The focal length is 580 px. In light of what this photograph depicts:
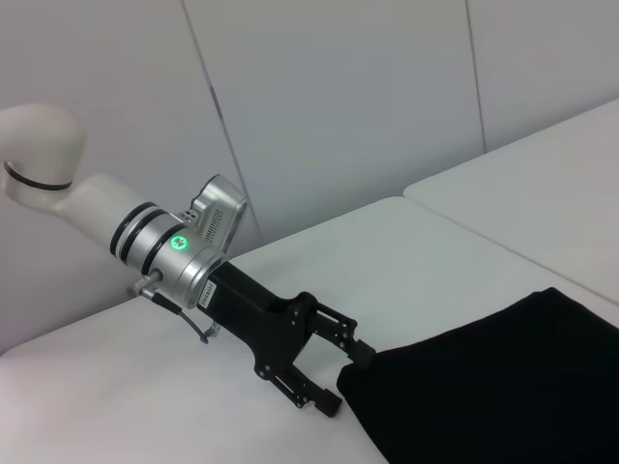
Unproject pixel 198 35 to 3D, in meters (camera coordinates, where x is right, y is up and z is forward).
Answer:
(-0.154, 0.263, 0.780)

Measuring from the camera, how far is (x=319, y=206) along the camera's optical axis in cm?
92.8

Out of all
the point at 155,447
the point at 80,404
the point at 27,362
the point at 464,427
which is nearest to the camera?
the point at 464,427

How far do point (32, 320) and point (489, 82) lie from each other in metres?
0.77

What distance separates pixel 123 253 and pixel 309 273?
0.29 metres

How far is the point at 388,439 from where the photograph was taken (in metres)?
0.46

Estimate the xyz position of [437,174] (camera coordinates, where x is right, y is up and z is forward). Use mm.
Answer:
(203, 98, 972)

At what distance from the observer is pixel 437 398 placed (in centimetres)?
48.4

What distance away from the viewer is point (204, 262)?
494 millimetres

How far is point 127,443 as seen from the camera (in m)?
0.54

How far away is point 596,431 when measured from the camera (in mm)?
416

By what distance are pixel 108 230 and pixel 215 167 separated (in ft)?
1.22

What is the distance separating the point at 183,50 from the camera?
78.1 cm

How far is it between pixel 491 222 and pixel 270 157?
335mm

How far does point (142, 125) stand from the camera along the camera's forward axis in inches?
31.48

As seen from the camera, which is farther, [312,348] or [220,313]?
[312,348]

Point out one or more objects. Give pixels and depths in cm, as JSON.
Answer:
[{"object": "wall", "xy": [338, 97], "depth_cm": 86.9}, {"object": "counter", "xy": [116, 405], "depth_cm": 60.0}]

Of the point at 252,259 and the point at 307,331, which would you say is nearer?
the point at 307,331
